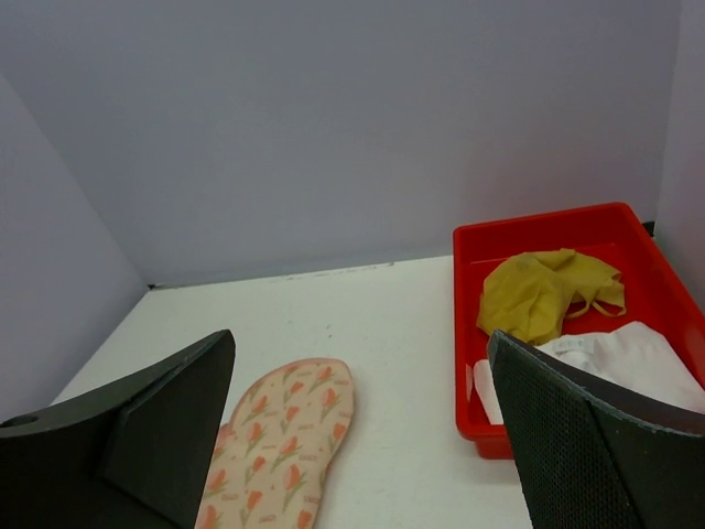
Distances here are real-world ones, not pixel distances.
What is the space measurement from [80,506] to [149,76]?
913 millimetres

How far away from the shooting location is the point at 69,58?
0.816 metres

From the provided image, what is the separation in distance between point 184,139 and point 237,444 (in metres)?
0.608

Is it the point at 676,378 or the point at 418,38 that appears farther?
the point at 418,38

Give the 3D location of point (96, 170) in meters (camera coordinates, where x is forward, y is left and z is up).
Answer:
(0.965, 0.596, 0.228)

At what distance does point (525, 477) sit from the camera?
0.112 m

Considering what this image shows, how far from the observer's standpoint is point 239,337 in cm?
85.1

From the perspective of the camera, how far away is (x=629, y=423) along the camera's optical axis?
0.068 meters

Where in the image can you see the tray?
[469, 332]

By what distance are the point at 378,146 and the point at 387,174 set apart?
0.059 m

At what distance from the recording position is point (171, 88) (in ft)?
2.665

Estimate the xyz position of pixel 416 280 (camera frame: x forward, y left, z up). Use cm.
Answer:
(84.1, -10.7, -1.7)

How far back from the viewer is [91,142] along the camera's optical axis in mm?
922

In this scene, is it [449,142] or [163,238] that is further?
[163,238]

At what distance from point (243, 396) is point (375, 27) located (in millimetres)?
619

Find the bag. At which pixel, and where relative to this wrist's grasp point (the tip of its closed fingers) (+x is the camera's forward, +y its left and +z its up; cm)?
(280, 441), offset (43.0, 10.7, -21.0)

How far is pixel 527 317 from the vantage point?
2.117 feet

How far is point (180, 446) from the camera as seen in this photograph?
10.3 cm

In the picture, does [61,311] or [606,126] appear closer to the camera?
[606,126]
